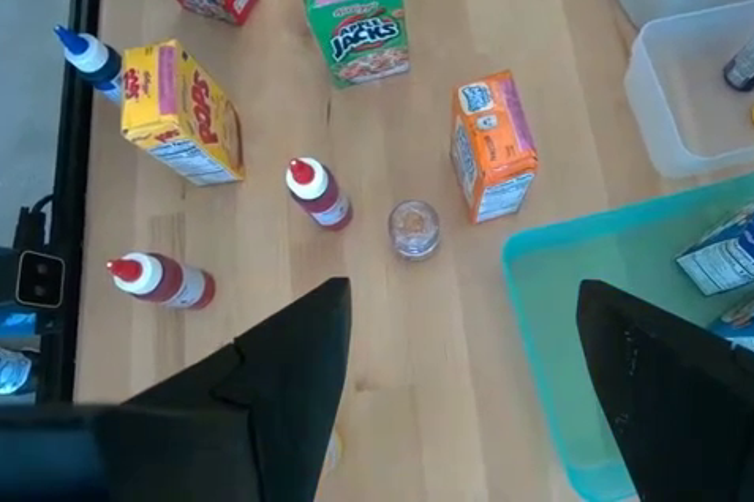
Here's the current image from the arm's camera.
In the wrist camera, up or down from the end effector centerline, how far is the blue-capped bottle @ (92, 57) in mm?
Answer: up: 30
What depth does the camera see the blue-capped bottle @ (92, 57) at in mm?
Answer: 406
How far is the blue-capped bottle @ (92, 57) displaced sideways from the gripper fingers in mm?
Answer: left: 273
